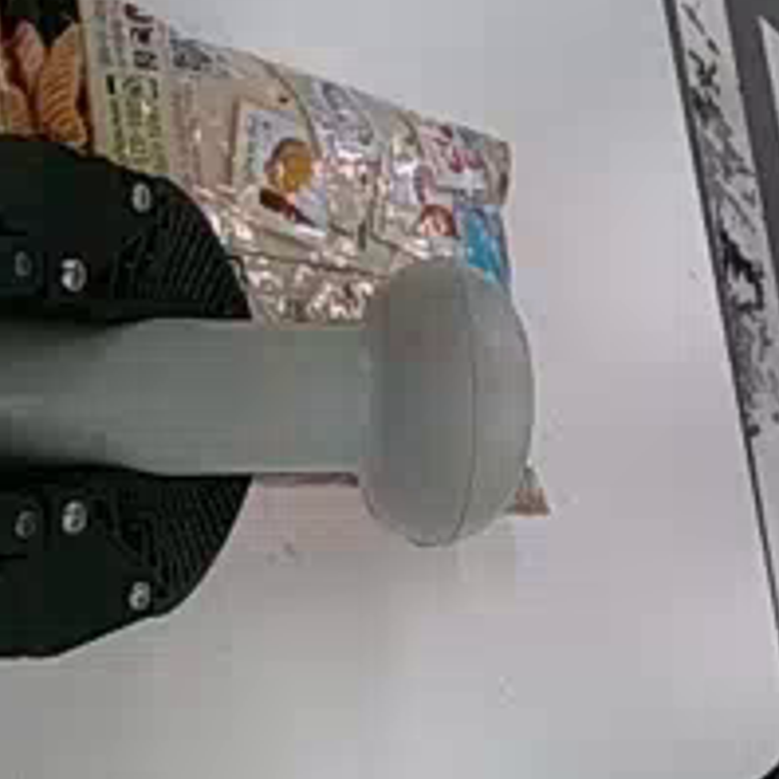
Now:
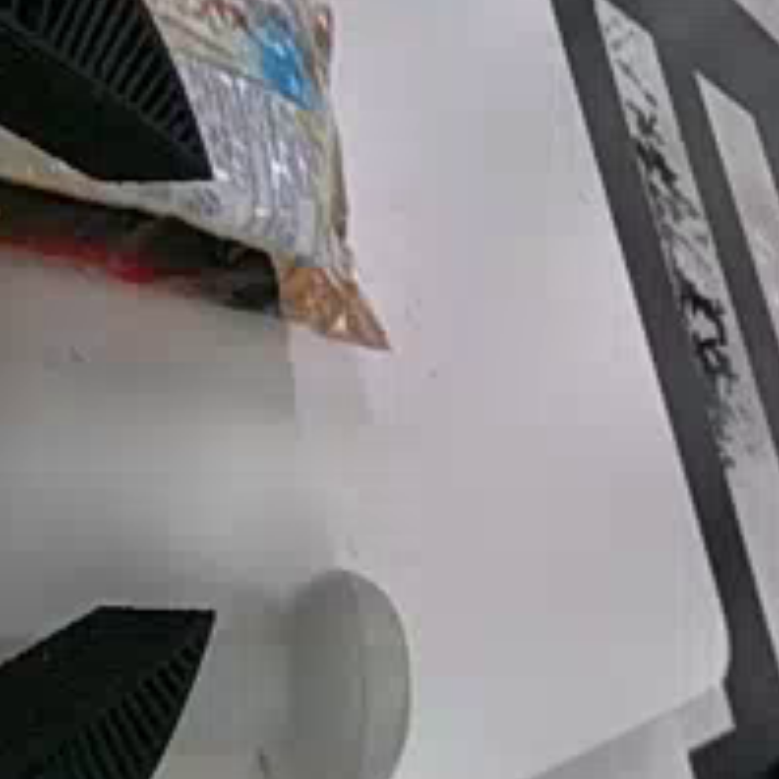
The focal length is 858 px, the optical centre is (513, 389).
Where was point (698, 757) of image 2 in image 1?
hidden
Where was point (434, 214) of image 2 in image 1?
[566, 326]
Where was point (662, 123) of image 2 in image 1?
[722, 74]
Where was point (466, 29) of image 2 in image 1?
[597, 108]
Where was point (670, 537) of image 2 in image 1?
[748, 622]
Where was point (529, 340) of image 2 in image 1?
[640, 443]
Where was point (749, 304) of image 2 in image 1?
out of view
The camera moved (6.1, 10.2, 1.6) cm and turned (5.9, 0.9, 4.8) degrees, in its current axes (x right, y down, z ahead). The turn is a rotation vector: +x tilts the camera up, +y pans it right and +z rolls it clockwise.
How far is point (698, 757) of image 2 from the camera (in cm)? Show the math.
Same point in image 1: hidden, so can't triangulate
Depth ≈ 182.1 cm
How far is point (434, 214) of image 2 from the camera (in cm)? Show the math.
Same point in image 1: (566, 326)
Lens distortion: small
With the camera's turn undone = (566, 326) rotated by (-5.9, -0.9, -4.8) degrees = (551, 411)
Disparity in y = 411 − 214 = 197 px
Pixels from centre = 411 − 389 = 22 px
Depth = (focal length × move down − pixels from centre × move ahead) ÷ disparity = (858 × 10.2 − 22 × 1.6) ÷ 197 = (8751.6 − 35.2) ÷ 197 = 8716.4 ÷ 197 = 44.2 cm
